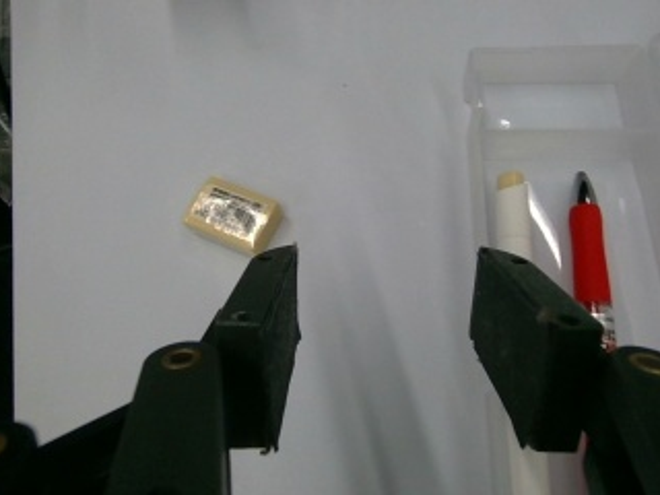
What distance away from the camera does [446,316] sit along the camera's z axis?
16.6 cm

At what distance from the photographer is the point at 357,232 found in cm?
18.3

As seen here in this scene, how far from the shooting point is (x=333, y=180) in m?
0.19

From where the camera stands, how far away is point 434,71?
0.21m

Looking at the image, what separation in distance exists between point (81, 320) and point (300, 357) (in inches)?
3.54

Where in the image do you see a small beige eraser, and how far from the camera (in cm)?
(229, 215), 17.7 cm

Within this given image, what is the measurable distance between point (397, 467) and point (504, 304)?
90 millimetres

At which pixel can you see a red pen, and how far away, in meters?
(586, 252), 0.159 meters

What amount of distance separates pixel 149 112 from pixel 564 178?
191mm

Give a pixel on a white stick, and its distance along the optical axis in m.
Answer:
(514, 221), 0.163 m

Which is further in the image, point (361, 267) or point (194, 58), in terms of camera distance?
point (194, 58)

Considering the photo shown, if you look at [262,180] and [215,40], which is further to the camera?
[215,40]

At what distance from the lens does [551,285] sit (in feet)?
0.26

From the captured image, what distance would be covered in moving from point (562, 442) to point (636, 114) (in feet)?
0.58

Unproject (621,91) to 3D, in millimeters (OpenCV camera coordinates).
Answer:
(131, -70, 196)

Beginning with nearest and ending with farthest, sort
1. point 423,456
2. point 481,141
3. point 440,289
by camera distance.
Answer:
point 423,456
point 440,289
point 481,141

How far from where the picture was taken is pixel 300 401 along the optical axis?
160mm

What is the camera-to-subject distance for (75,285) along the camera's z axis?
0.19m

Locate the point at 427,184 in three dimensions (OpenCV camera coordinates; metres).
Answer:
(0.041, -0.027, 0.188)

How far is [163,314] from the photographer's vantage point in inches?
7.00
